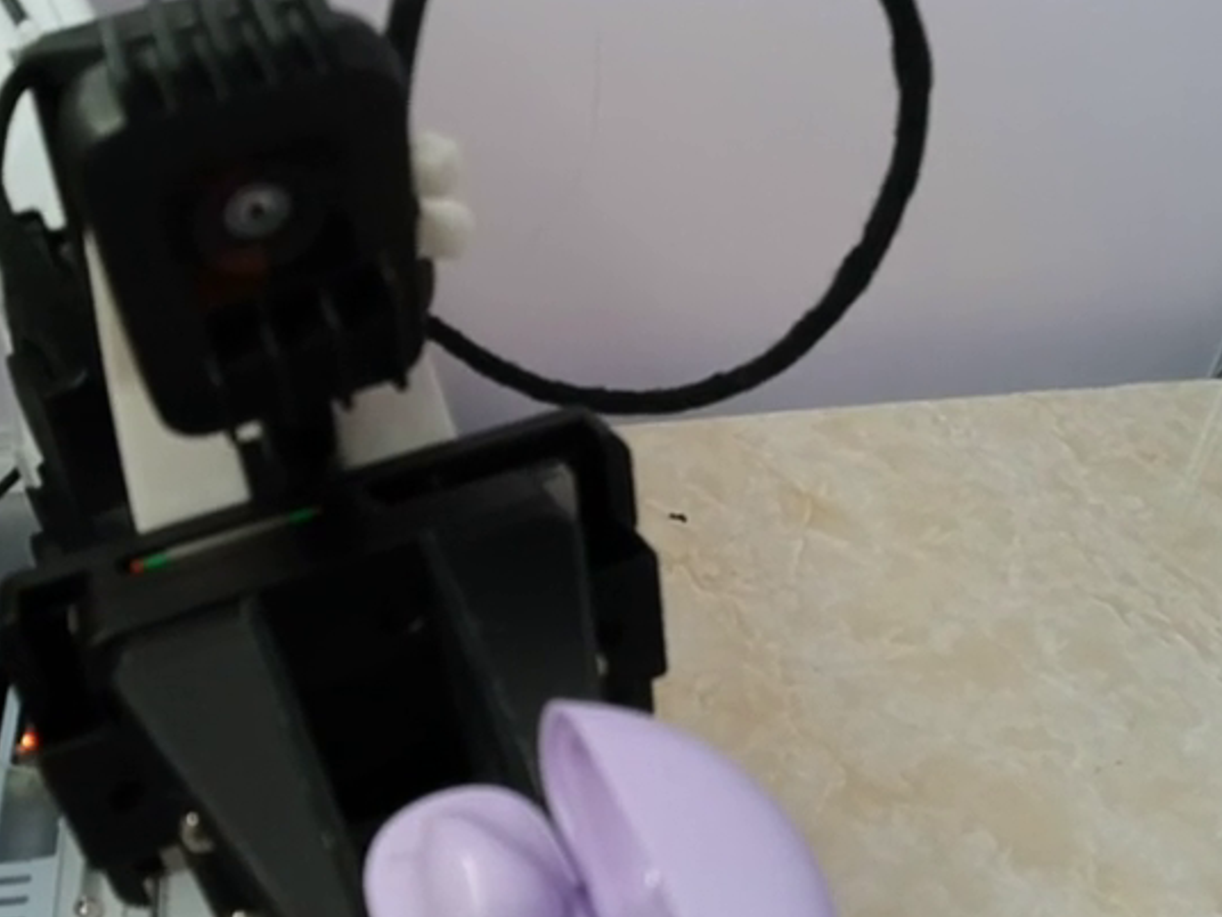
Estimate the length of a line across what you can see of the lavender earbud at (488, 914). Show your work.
Physical span: about 1.3 cm
Opposite edges: (425, 914), (568, 914)
Apparent span = 568 - 425 = 143 px
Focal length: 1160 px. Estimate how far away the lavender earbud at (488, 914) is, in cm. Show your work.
Distance = focal length * physical span / apparent span = 1160 * 1.3 / 143 = 10.5 cm
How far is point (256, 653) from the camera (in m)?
0.141
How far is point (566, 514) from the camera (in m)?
0.158
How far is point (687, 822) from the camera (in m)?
0.099
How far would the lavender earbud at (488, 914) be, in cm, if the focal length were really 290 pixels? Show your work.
Distance = focal length * physical span / apparent span = 290 * 1.3 / 143 = 2.6 cm
